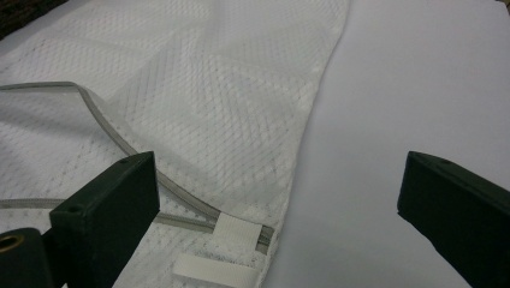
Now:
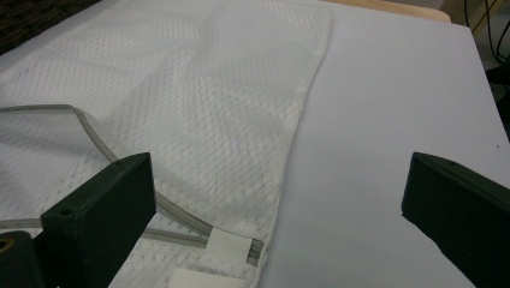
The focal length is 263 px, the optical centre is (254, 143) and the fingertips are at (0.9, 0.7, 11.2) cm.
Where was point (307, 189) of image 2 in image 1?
[321, 174]
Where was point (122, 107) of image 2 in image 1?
[128, 86]
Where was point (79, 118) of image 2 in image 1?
[83, 96]
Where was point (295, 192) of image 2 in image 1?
[308, 177]
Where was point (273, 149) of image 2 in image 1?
[286, 131]
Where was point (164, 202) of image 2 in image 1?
[170, 185]
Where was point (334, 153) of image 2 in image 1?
[351, 136]
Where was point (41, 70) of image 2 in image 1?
[48, 49]
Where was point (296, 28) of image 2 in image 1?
[312, 5]
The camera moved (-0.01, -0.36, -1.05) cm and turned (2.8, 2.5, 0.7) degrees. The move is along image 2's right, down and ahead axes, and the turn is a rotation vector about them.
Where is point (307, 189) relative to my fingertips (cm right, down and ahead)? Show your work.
In image 1: (321, 174)
Lens distortion: small
Corrected for the turn = (321, 174) rotated by (-2.8, -2.5, -0.7) degrees = (310, 186)
Disparity in x = 310 - 307 = 3 px, too small to triangulate
Estimated depth ≈ 17.5 cm
Right of the camera = (x - centre x) × depth / focal length = (307 - 254) × 17.5 / 263 = 3.5 cm
Down from the camera = (y - centre y) × depth / focal length = (189 - 143) × 17.5 / 263 = 3.1 cm
From the fingertips = (right, down, depth) - fingertips = (3.5, 3.1, 17.5) - (0.9, 0.7, 11.2) = (2.6, 2.4, 6.3) cm
Would the fingertips close on that exact spot? no
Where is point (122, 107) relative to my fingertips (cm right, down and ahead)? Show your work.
In image 1: (128, 86)
Lens distortion: small
Corrected for the turn = (128, 86) rotated by (-2.8, -2.5, -0.7) degrees = (114, 100)
Disparity in x = 114 - 122 = -8 px, too small to triangulate
Estimated depth ≈ 22.0 cm
Right of the camera ≈ -11.2 cm
Down from the camera ≈ -3.1 cm
From the fingertips = (right, down, depth) - fingertips = (-11.2, -3.1, 22.0) - (0.9, 0.7, 11.2) = (-12.1, -3.8, 10.8) cm
Would the fingertips close on that exact spot? no
